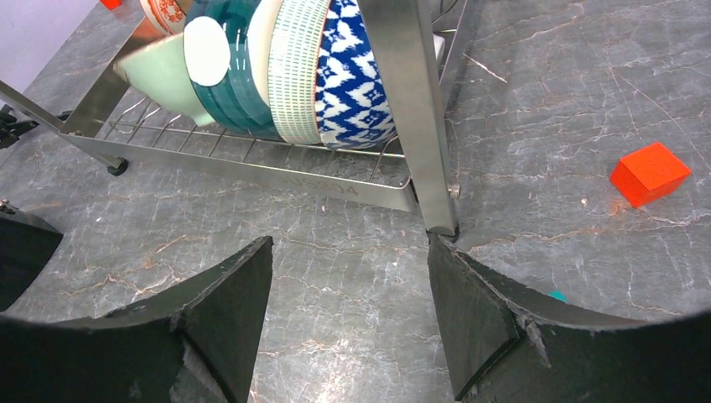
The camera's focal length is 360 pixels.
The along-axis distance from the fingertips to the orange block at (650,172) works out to 0.066 metres.
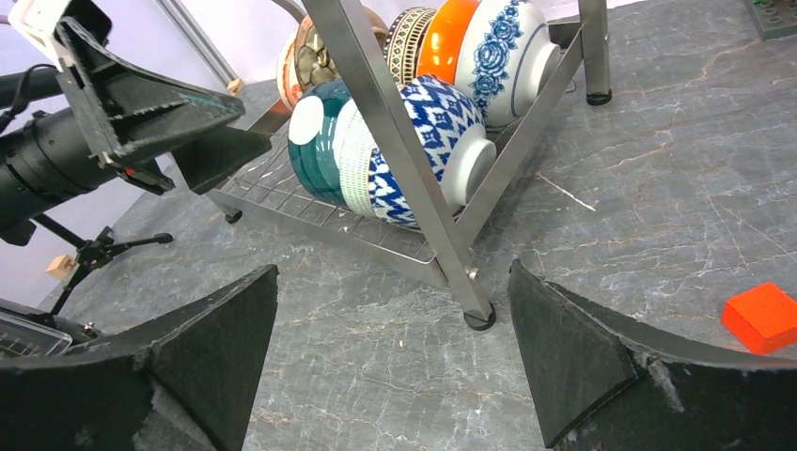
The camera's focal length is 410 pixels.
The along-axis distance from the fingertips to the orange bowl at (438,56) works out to 0.223 metres.
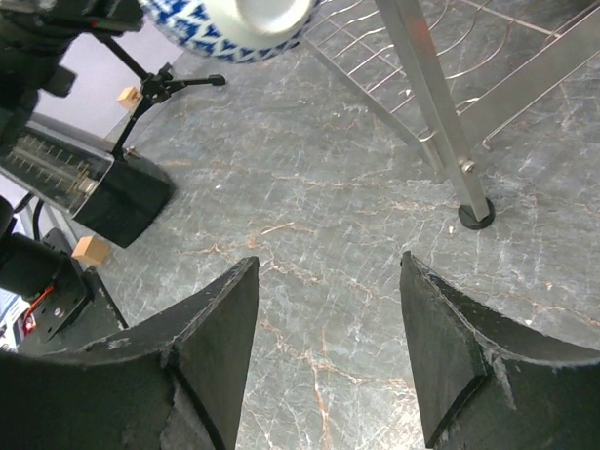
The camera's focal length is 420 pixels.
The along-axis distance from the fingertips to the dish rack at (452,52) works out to 0.281 metres.
